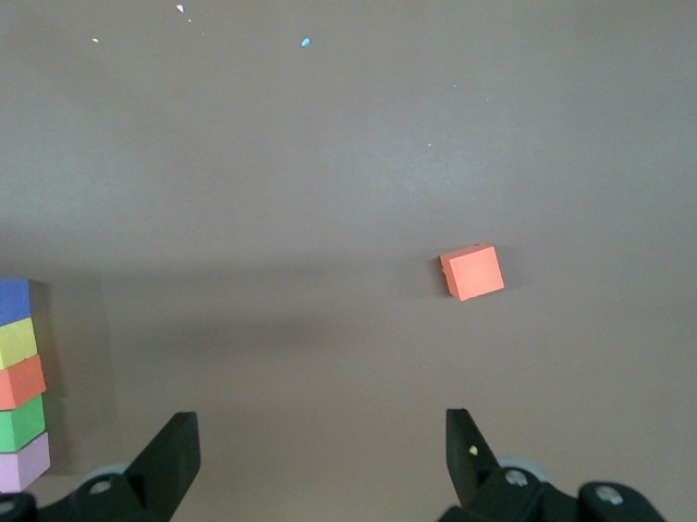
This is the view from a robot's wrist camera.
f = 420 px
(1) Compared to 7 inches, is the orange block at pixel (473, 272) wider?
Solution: no
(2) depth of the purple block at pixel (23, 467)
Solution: 23.7 inches
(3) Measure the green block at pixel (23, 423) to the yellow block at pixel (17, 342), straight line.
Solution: 4.7 inches
